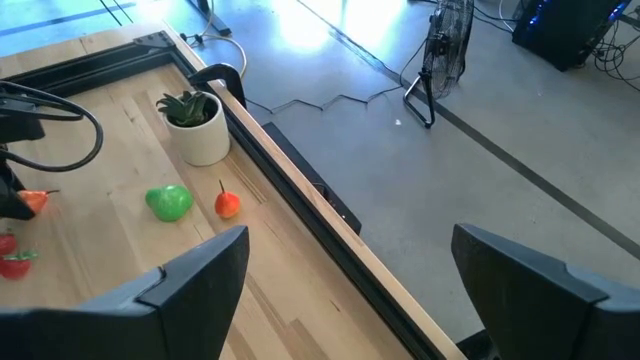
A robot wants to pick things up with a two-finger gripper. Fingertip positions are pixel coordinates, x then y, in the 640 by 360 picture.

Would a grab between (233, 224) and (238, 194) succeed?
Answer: Yes

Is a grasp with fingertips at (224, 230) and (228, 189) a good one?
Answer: Yes

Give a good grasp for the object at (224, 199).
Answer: [[208, 216], [248, 201]]

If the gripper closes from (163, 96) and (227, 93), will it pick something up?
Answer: No

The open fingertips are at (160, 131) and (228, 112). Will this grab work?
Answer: Yes

